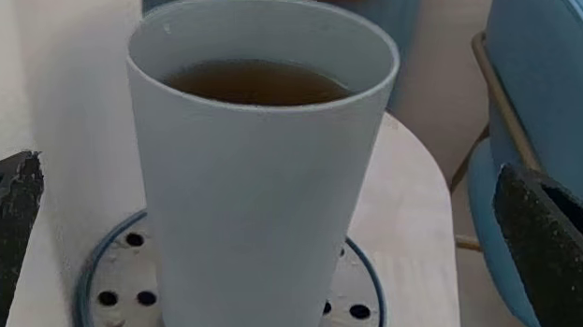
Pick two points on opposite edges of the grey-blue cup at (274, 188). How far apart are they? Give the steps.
Physical size ~ 7.3 cm
Endpoints: (138, 147), (352, 212)
Apparent size = sqrt((352 - 138)**2 + (212 - 147)**2) = 224 px
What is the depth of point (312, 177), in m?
0.177
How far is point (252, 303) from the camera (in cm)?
21.0
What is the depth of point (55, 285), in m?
0.236
